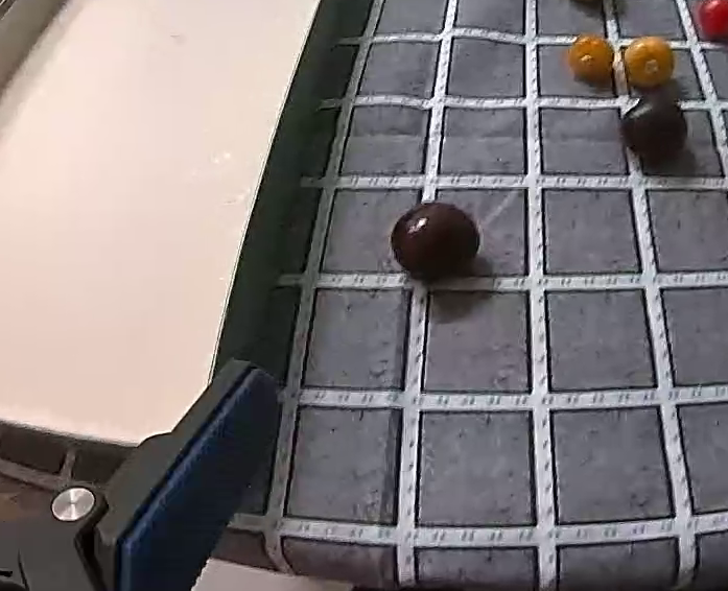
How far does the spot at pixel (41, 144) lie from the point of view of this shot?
Approximately 11.2 inches.
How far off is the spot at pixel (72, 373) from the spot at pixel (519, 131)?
Approximately 7.8 inches.
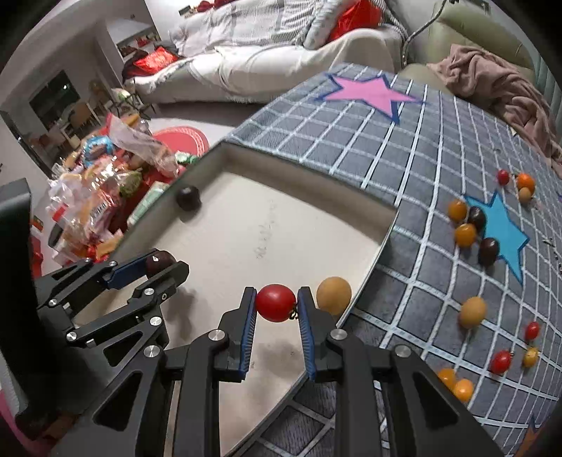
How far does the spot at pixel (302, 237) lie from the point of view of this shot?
Approximately 7.3 inches.
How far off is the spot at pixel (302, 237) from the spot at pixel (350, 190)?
Approximately 2.3 inches.
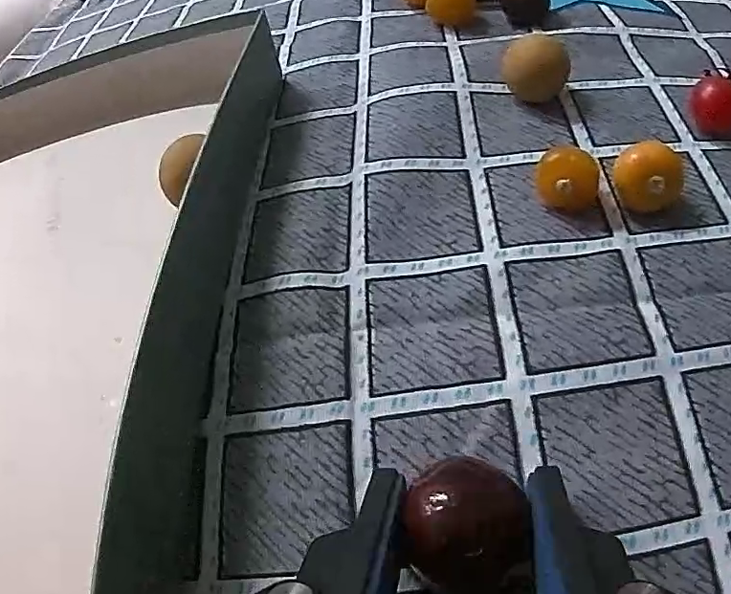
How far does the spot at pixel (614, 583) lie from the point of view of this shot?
Approximately 2.9 inches.
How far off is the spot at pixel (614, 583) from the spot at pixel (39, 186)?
Approximately 10.3 inches.
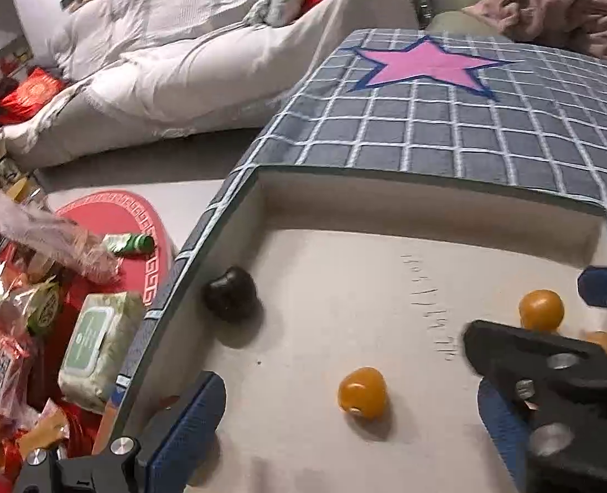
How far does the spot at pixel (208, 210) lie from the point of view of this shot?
Approximately 9.3 inches.
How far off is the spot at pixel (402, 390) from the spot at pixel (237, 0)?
Approximately 65.6 inches.
